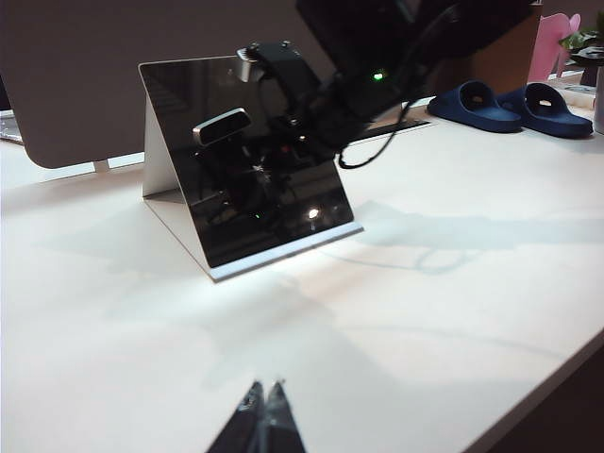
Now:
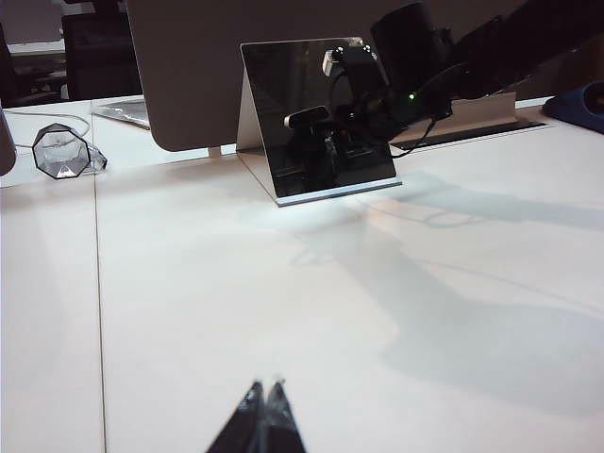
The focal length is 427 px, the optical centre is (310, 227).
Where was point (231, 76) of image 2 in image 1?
[112, 85]
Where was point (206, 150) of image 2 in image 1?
[91, 164]
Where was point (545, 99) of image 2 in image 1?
[429, 99]
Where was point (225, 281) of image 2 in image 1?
[105, 306]
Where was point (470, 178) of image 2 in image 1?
[362, 178]
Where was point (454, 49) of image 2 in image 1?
moved
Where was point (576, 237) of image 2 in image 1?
[452, 226]
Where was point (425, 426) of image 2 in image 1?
[307, 428]
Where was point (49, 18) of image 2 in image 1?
out of view
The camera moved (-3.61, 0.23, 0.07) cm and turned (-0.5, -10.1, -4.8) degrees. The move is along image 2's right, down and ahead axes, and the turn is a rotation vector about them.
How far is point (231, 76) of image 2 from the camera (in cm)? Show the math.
In image 1: (112, 85)
Lens distortion: small
Corrected for the turn = (112, 85) rotated by (0.5, 10.1, 4.8) degrees = (209, 77)
Parallax in x = 209 − 231 = -22 px
Pixels from centre = 209 − 310 = -101 px
Depth = (focal length × move right − pixels from centre × move ahead) / parallax = (427 × (-3.61) − (-101) × 0.07) / (-22) = (-1541.47 − (-7.07)) / (-22) = -1534.4 / (-22) = 69.7 cm
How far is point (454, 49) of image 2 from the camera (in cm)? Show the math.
In image 1: it moved, so can't triangulate
Depth ≈ 41.8 cm
